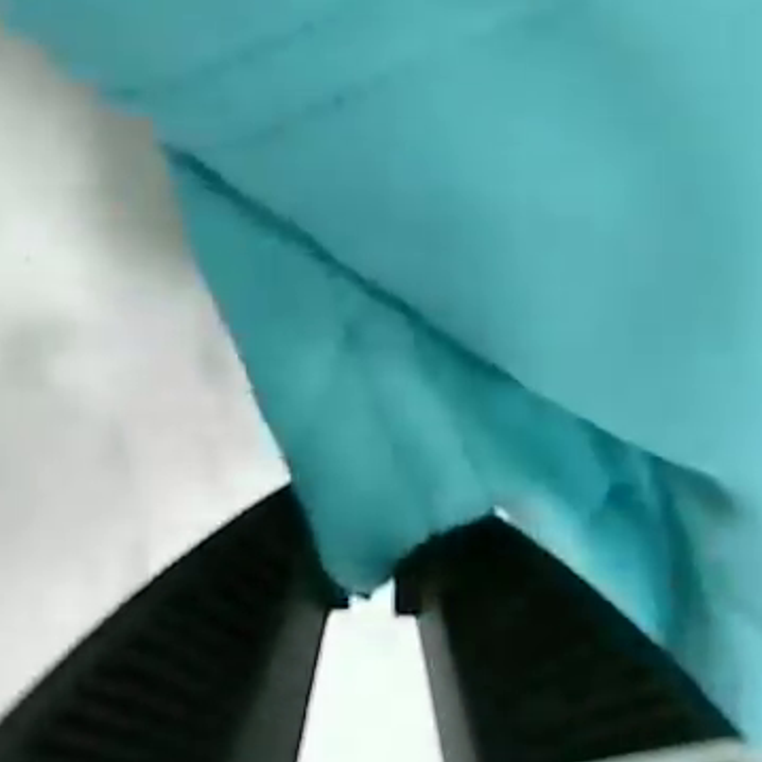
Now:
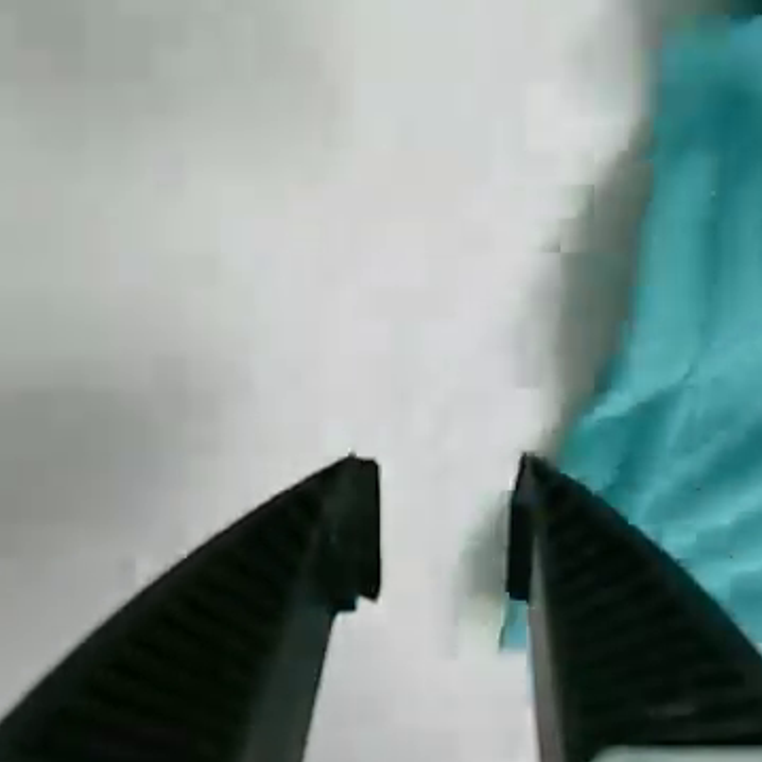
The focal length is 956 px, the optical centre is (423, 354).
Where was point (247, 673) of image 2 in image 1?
on the gripper
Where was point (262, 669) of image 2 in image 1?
on the gripper
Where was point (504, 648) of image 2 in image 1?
hidden
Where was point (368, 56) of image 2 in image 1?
out of view
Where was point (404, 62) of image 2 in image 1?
out of view
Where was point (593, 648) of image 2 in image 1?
on the gripper
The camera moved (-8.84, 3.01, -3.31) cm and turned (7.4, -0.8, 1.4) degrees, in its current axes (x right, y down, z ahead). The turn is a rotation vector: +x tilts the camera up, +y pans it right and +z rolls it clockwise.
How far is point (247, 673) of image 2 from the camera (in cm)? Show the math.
Same point in image 1: it moves with the camera, so can't triangulate
Depth ~ 9.2 cm
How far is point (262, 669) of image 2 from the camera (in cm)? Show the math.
Same point in image 1: it moves with the camera, so can't triangulate
Depth ~ 9.2 cm
